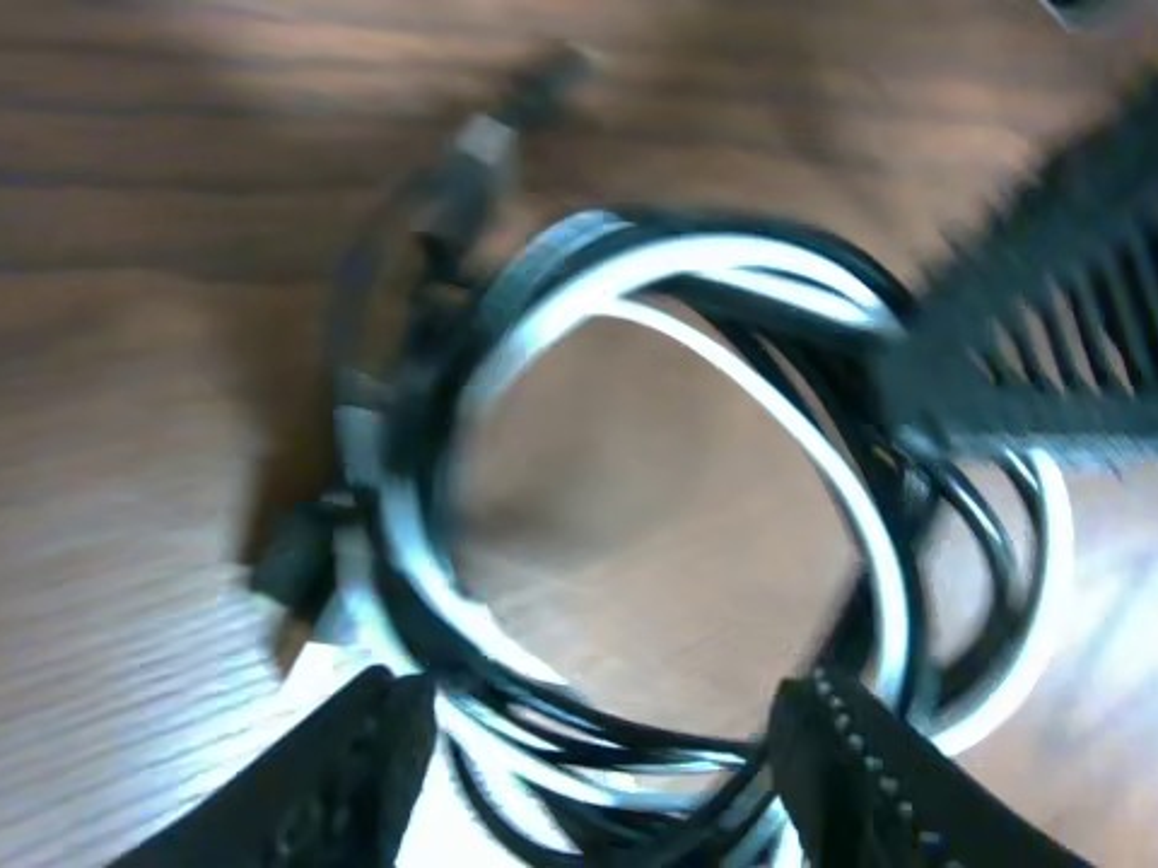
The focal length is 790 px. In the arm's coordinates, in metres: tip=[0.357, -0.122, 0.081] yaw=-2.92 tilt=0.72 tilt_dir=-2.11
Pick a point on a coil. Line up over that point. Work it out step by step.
Coil: pixel (650, 481)
Where the gripper would land: (452, 634)
Gap right in the image ~ 0.069 m
Gap up in the image ~ 0.026 m
Image right, in the arm's axes = (cos(yaw), sin(yaw)) = (cos(-2.92), sin(-2.92)) = (-0.976, -0.220)
Image up, in the arm's axes = (-sin(yaw), cos(yaw)) = (0.220, -0.976)
Move = gap right * image right + gap up * image up = 0.069 * (-0.976, -0.220) + 0.026 * (0.220, -0.976) = (-0.062, -0.041) m
Target = tip + move = (0.357, -0.122) + (-0.062, -0.041) = (0.295, -0.163) m
Length of the move = sqrt((-0.062)**2 + (-0.041)**2) = 0.074 m
Lined up already (within 0.02 m)? 0.074 >= 0.02, so no
